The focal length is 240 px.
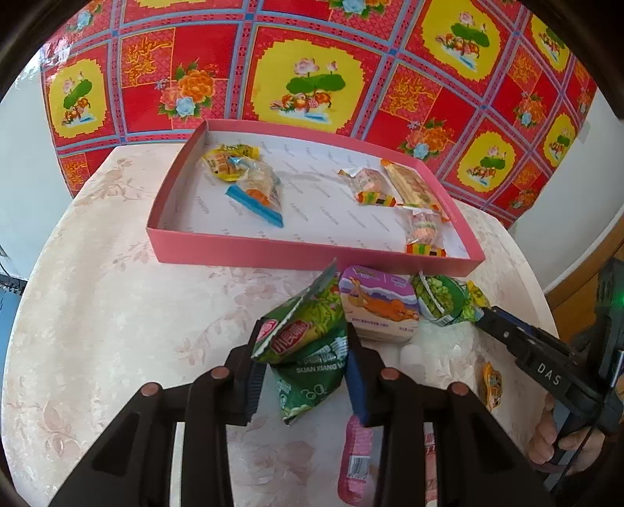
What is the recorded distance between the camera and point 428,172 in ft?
0.870

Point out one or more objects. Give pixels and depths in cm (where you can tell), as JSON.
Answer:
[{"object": "round table", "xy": [97, 311]}, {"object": "pink packet", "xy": [355, 460], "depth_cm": 9.0}, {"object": "purple box", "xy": [376, 302], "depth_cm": 14.4}, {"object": "green pea packet", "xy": [308, 343], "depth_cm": 9.0}, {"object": "pink tray", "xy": [273, 249], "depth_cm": 13.9}, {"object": "red patterned cloth", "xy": [312, 58]}]

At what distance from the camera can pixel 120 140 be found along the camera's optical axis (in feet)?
0.676

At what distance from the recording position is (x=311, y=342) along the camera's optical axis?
0.090 meters

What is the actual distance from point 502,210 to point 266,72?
48.7 cm

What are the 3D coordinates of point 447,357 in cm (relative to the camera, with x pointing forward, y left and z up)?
(14.9, -11.1, -7.0)

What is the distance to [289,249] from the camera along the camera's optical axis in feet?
0.461

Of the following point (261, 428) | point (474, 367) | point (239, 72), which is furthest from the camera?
point (239, 72)

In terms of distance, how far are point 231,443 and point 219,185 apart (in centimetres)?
19.3

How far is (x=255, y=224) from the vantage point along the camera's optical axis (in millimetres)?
177

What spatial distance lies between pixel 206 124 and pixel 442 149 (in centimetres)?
30.4

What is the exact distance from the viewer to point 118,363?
9.8 cm

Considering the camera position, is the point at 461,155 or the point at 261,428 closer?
the point at 261,428

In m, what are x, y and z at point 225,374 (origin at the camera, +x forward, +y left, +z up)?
(0.072, 0.026, -0.037)

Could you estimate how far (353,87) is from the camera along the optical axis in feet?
0.658

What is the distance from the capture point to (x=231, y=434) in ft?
0.315

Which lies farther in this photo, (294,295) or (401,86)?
(401,86)

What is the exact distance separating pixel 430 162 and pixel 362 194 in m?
0.162
